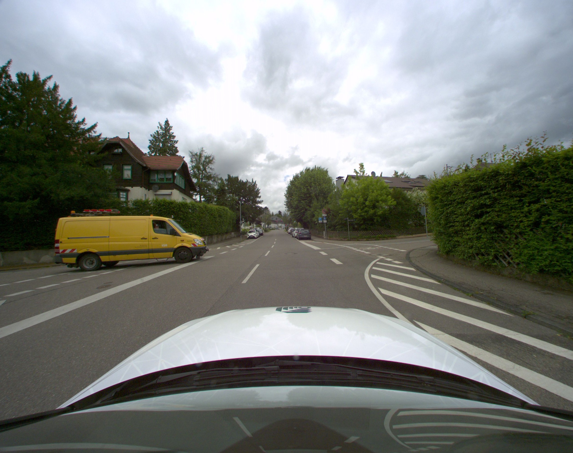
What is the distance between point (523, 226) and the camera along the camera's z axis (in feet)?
16.3

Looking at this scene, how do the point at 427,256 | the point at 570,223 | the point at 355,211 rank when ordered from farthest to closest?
the point at 355,211
the point at 427,256
the point at 570,223

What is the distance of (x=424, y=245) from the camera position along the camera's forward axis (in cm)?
1352

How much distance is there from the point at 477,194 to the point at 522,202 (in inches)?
46.1

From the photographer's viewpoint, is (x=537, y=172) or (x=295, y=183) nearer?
(x=537, y=172)

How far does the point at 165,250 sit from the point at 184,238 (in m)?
0.93

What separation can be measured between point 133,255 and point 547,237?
44.4ft

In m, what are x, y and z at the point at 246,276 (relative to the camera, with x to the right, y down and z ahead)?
(-1.40, 1.59, 6.79)

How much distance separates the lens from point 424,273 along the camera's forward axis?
254 inches

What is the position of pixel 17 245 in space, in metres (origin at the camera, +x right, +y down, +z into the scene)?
(-19.31, 1.42, 15.18)

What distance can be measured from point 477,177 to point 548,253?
242cm

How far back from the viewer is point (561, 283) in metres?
4.41

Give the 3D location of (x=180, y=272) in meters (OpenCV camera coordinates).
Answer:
(-4.04, 1.71, 7.83)

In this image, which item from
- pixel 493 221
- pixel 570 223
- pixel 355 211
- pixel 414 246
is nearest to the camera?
pixel 570 223

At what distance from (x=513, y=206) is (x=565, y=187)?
108cm

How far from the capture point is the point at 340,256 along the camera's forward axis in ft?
35.2

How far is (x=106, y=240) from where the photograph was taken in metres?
9.39

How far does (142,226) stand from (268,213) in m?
61.6

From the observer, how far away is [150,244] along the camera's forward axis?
9840mm

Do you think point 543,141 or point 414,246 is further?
point 414,246

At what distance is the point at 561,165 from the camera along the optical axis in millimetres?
4098

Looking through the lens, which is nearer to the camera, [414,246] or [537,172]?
[537,172]

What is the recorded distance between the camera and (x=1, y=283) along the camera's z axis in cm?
757
